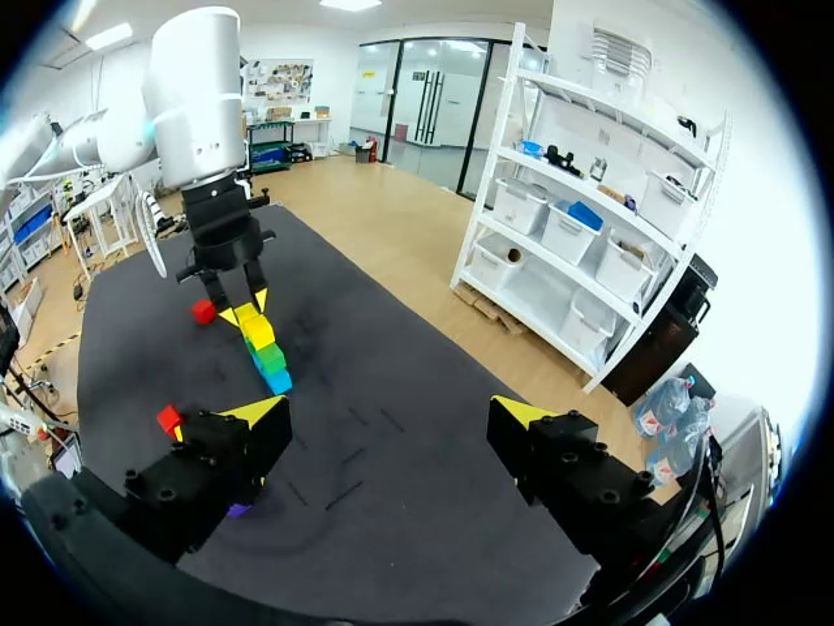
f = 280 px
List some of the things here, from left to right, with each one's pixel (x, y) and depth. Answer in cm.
1. red block: [203, 311], 39.8 cm
2. green block: [271, 357], 32.8 cm
3. blue block: [280, 382], 34.5 cm
4. white plastic bin: [497, 260], 149.6 cm
5. white plastic bin: [519, 205], 126.8 cm
6. white metal shelf: [519, 296], 159.5 cm
7. white plastic bin: [570, 238], 112.6 cm
8. white metal shelf: [580, 274], 114.3 cm
9. white plastic bin: [589, 322], 118.8 cm
10. white metal shelf: [597, 200], 96.5 cm
11. white plastic bin: [620, 271], 99.0 cm

